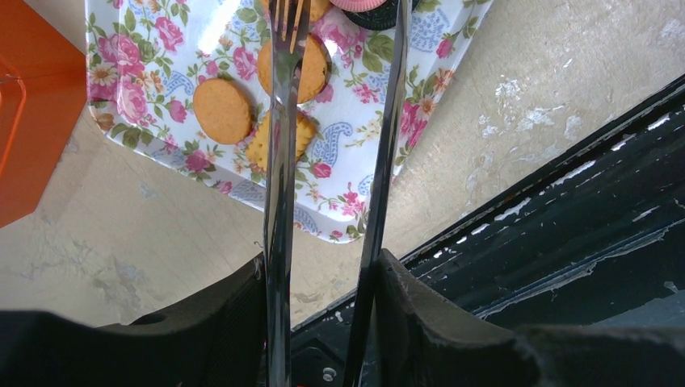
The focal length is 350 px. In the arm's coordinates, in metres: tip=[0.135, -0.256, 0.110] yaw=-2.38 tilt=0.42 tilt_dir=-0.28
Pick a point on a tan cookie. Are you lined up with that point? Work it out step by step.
Tan cookie: pixel (220, 102)
Going straight down, the gripper lands at: (367, 170)
Offset right in the image ≈ -0.096 m
Offset up in the image ≈ 0.042 m
Image right, in the arm's axes = (cos(yaw), sin(yaw)) = (cos(-2.38), sin(-2.38)) = (-0.724, -0.690)
Image up, in the arm's axes = (-sin(yaw), cos(yaw)) = (0.690, -0.724)
Move = offset right × image right + offset up × image up = -0.096 × (-0.724, -0.690) + 0.042 × (0.690, -0.724) = (0.098, 0.036) m
Target = tip + move = (0.135, -0.256) + (0.098, 0.036) = (0.233, -0.220) m
Distance to move = √(0.098² + 0.036²) = 0.104 m
Lined up (within 0.02 m)? 0.104 ≥ 0.02, so no
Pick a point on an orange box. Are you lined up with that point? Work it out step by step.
Orange box: pixel (41, 60)
Going straight down, the gripper lands at: (367, 170)
Offset right in the image ≈ -0.202 m
Offset up in the image ≈ 0.067 m
Image right, in the arm's axes = (cos(yaw), sin(yaw)) = (cos(-2.38), sin(-2.38)) = (-0.724, -0.690)
Image up, in the arm's axes = (-sin(yaw), cos(yaw)) = (0.690, -0.724)
Move = offset right × image right + offset up × image up = -0.202 × (-0.724, -0.690) + 0.067 × (0.690, -0.724) = (0.192, 0.091) m
Target = tip + move = (0.135, -0.256) + (0.192, 0.091) = (0.327, -0.165) m
Distance to move = √(0.192² + 0.091²) = 0.212 m
Lined up (within 0.02 m)? 0.212 ≥ 0.02, so no
